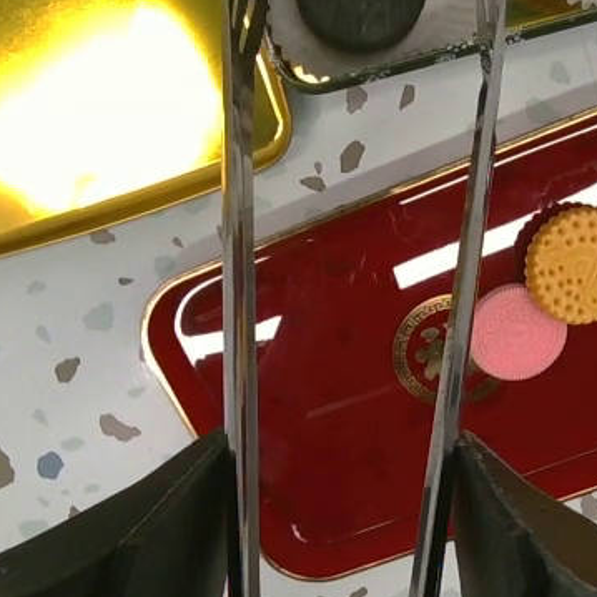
Query: If a robot misplaced the gold emblem onto the orange cookie at column 584, row 253's location, which direction in the image fixes it, left or right?
a: left
b: right
Result: a
Query: If someone behind the camera can't find the gold emblem, should I say check to the left or right of the pink cookie at column 518, row 340?
a: left
b: right
Result: a
Query: To extend this photo's scene beyond the pink cookie at column 518, row 340, continuing away from the gripper, should I add canvas on the left or right edge?
a: right
b: left
Result: a
Query: Which way, left or right, should you tell someone standing in front of the camera and facing it to turn so the orange cookie at column 584, row 253 is straight ahead?
a: right
b: left
Result: b
